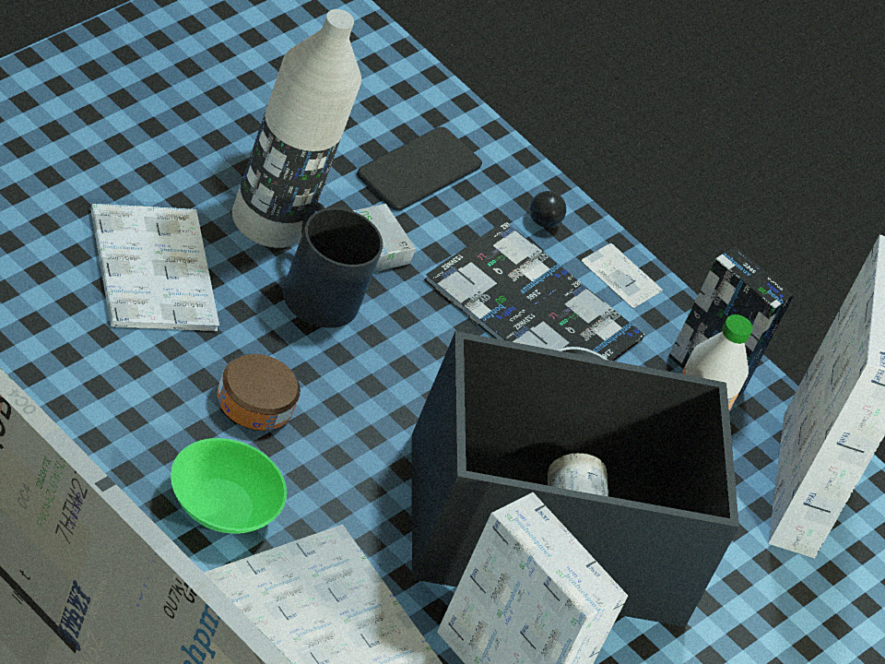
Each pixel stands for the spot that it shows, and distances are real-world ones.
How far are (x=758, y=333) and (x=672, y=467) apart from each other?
18.3cm

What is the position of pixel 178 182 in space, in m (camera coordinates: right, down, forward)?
(-0.297, -0.168, 3.924)

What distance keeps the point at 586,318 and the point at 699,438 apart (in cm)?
27.2

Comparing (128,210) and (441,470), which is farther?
(128,210)

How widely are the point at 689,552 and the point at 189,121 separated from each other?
0.820m

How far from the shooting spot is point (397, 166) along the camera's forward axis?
4030 mm

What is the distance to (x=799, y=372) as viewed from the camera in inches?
212.24

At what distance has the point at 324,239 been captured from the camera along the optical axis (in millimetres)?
3853

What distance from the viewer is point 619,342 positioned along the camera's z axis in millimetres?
3935

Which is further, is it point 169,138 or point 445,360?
point 169,138

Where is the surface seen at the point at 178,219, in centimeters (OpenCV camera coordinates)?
(-29.3, -12.5, 387.1)

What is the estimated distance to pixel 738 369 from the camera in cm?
373.8

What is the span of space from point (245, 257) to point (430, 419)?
33.1 cm

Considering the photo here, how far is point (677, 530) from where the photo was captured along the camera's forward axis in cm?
357.3

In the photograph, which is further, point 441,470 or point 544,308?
point 544,308

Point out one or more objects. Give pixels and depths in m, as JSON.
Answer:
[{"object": "can", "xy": [258, 392], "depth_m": 3.694}]

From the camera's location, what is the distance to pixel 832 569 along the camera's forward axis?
149.78 inches

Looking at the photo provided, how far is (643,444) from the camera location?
12.351 ft
